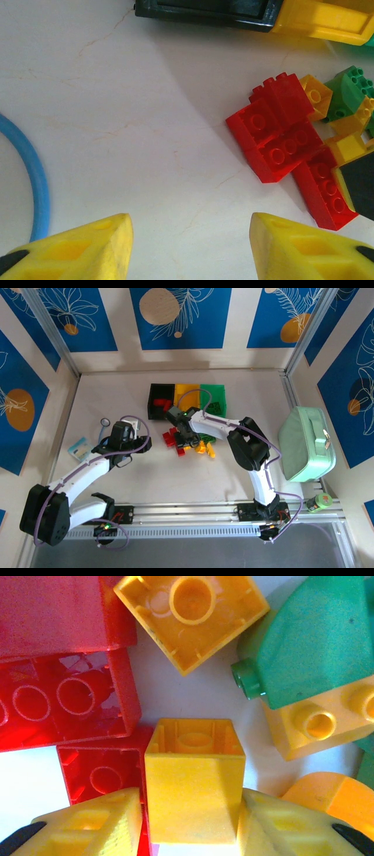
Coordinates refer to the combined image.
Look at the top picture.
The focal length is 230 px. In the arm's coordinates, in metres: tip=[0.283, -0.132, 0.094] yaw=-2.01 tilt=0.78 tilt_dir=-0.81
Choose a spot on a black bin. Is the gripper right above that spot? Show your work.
Black bin: pixel (205, 12)
Going straight down, the gripper lands at: (154, 215)
Error right in the picture ≈ 0.028 m
Error up in the picture ≈ 0.152 m
Picture right, in the arm's axes = (cos(yaw), sin(yaw)) = (cos(-2.01), sin(-2.01)) = (-0.425, -0.905)
Picture up, in the arm's axes = (-sin(yaw), cos(yaw)) = (0.905, -0.425)
Move = error right × picture right + error up × picture up = 0.028 × (-0.425, -0.905) + 0.152 × (0.905, -0.425) = (0.126, -0.090) m
Target = tip + move = (0.283, -0.132) + (0.126, -0.090) = (0.409, -0.222) m
Distance to move = √(0.126² + (-0.090)²) = 0.155 m
Lined up (within 0.02 m)? 0.155 ≥ 0.02, so no
